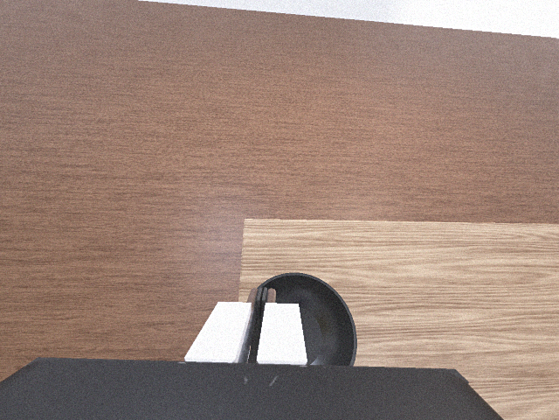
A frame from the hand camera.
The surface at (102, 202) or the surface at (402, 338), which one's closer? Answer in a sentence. Looking at the surface at (402, 338) and the surface at (102, 202), what sits nearer the lens is the surface at (402, 338).
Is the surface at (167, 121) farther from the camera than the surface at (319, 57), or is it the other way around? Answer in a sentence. Between the surface at (167, 121) and the surface at (319, 57), the one lying at greater depth is the surface at (319, 57).
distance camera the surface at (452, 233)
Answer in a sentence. The image puts the surface at (452, 233) at a depth of 35.2 centimeters.
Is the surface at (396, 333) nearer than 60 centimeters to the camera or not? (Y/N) Y
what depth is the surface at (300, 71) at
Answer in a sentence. Looking through the camera, the surface at (300, 71) is about 217.7 centimeters away.
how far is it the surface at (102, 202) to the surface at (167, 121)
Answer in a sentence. A string stretched from the surface at (102, 202) to the surface at (167, 121) would measure 70.1 centimeters.
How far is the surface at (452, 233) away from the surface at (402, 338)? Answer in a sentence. The Euclidean distance from the surface at (452, 233) to the surface at (402, 338) measures 18.8 centimeters.
